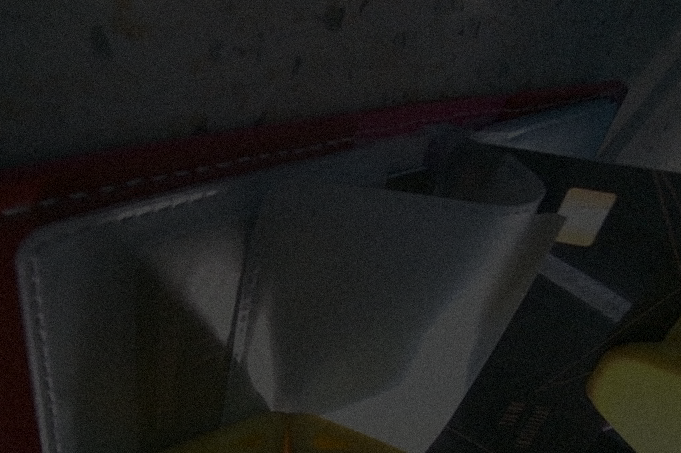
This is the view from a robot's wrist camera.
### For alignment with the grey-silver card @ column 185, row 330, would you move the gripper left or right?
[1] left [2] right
1

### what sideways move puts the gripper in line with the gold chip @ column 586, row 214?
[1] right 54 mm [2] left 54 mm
1

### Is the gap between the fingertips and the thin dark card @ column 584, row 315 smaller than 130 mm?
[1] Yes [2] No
1

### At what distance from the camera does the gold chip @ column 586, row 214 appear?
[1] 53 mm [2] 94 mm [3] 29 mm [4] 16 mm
2

